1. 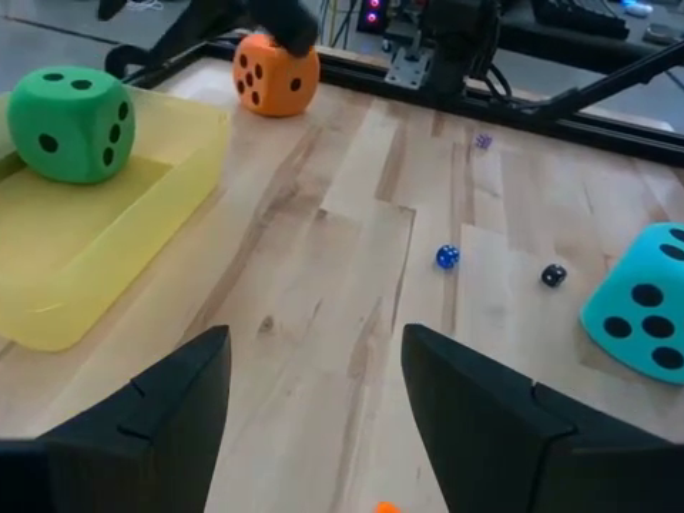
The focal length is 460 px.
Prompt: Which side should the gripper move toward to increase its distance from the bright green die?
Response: right

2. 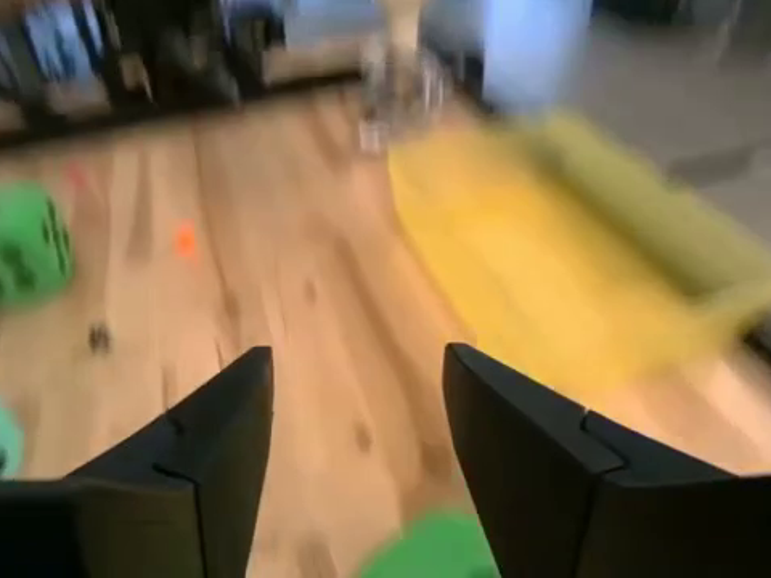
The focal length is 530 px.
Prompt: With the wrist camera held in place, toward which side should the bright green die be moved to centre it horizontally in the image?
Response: right

